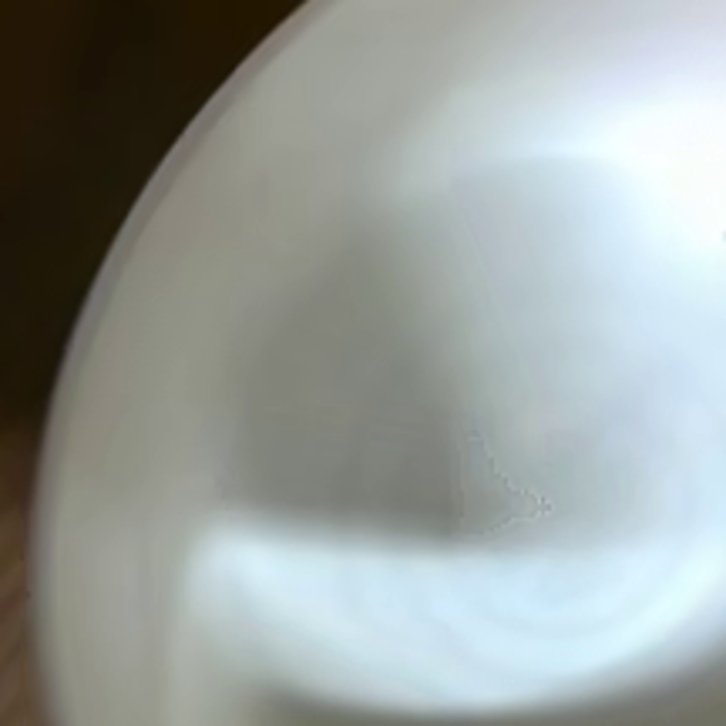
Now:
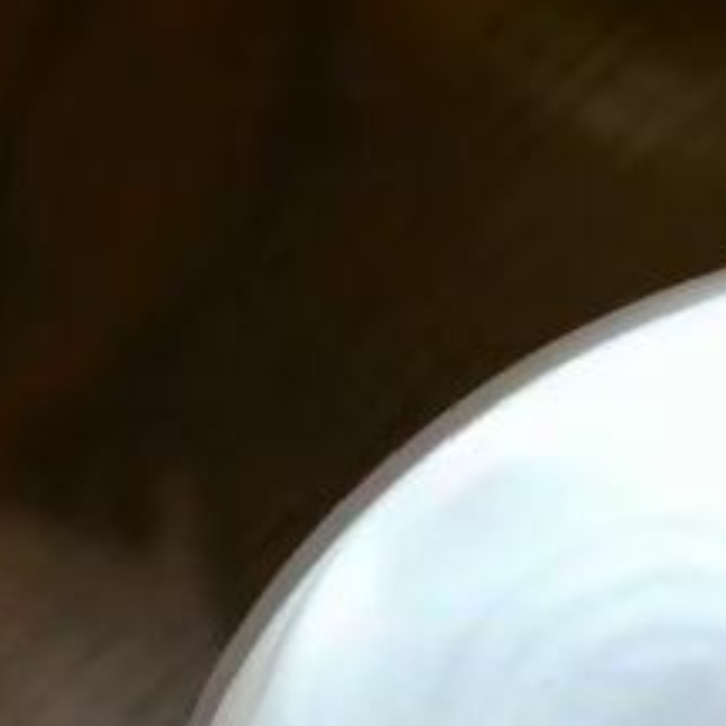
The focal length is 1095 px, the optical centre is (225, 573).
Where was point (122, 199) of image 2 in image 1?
out of view
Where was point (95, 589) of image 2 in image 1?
out of view
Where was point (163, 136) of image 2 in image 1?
out of view
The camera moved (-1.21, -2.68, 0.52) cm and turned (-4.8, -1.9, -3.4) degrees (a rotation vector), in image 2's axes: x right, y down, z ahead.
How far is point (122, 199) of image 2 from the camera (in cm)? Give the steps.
In image 1: out of view, so can't triangulate
Estimated depth ≈ 11.8 cm
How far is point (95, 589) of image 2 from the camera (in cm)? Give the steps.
In image 1: out of view, so can't triangulate
Estimated depth ≈ 13.1 cm
